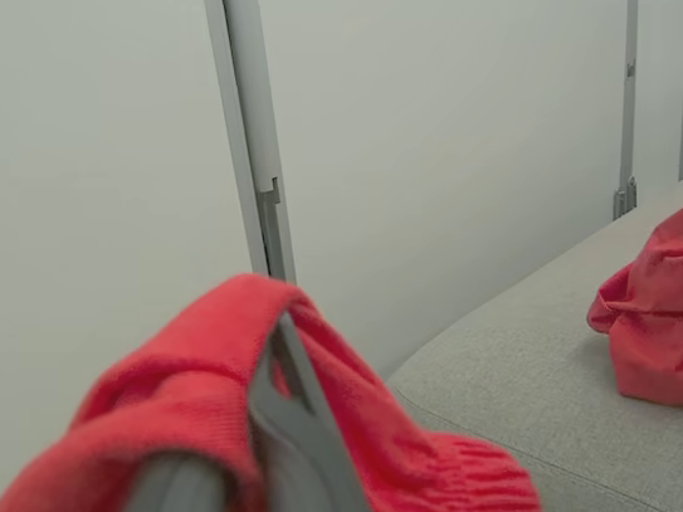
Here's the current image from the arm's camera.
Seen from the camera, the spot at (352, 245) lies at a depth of 92.8 cm.
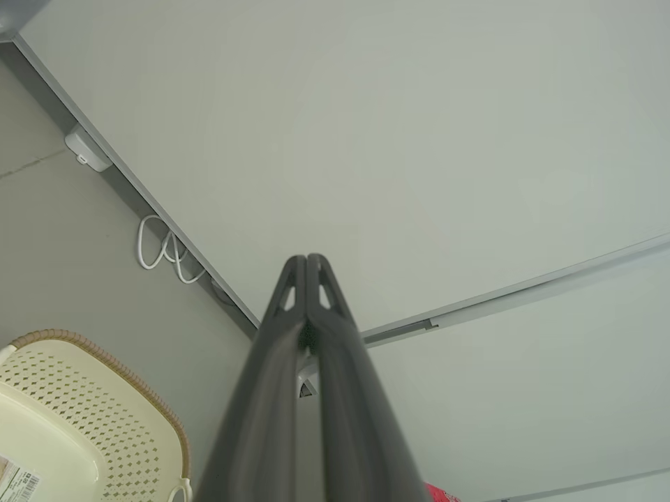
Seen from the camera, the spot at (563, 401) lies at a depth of 113.4 cm.
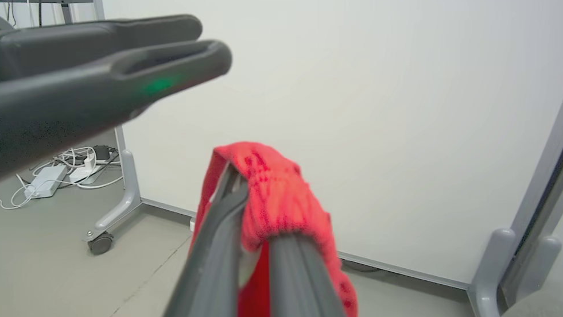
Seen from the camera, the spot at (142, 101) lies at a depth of 7.6 cm.
